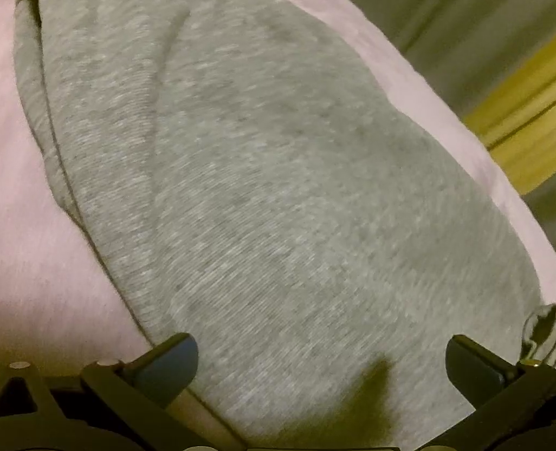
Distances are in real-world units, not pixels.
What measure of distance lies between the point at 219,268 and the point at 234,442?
6.4cm

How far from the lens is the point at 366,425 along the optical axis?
14.9cm

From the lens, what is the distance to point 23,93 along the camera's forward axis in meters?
0.143

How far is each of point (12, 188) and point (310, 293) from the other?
0.413ft

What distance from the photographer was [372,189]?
20.7cm

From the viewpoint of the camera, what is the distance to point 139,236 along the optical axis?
130mm

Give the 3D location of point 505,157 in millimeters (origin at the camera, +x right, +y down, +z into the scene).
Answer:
(659, -204, 1031)

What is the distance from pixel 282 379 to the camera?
14.2cm

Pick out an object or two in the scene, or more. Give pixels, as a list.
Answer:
- ribbed cuff [551, 333]

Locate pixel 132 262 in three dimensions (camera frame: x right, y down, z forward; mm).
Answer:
(-48, 12, 127)

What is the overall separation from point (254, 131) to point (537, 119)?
3.485 ft

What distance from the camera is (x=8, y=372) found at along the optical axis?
0.253ft

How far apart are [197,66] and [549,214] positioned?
1.219 metres

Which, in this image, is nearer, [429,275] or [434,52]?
[429,275]

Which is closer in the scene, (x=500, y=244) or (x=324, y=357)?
(x=324, y=357)

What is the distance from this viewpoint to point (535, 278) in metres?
0.256

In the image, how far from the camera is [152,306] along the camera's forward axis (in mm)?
128
